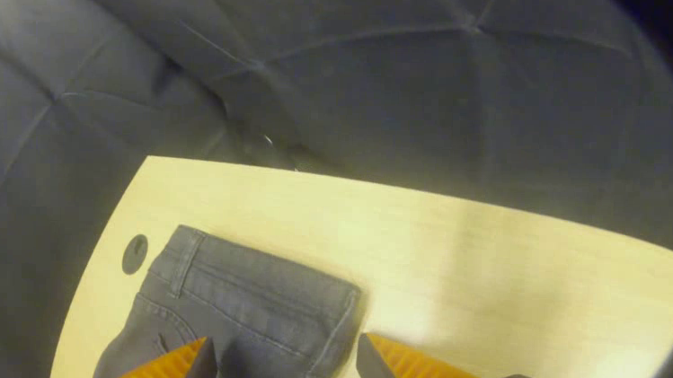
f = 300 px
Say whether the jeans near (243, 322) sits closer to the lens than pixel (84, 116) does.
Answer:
Yes
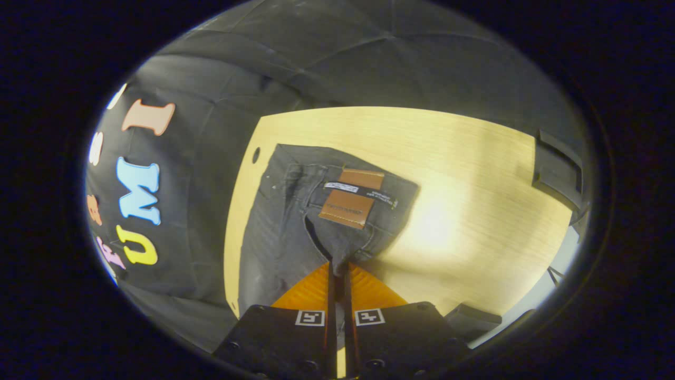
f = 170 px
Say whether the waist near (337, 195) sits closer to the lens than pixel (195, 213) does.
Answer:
Yes
